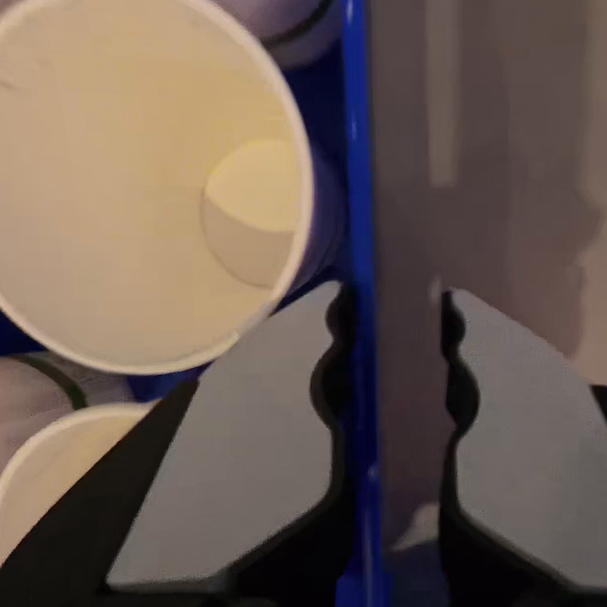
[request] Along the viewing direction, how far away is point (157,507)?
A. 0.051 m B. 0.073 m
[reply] B
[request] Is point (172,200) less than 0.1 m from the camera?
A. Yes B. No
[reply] B
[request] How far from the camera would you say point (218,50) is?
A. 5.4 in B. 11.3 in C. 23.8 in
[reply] A
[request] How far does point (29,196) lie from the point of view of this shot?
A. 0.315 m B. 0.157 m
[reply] B
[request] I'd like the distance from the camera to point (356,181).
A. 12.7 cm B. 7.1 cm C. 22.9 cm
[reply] A
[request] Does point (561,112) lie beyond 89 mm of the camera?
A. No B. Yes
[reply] B
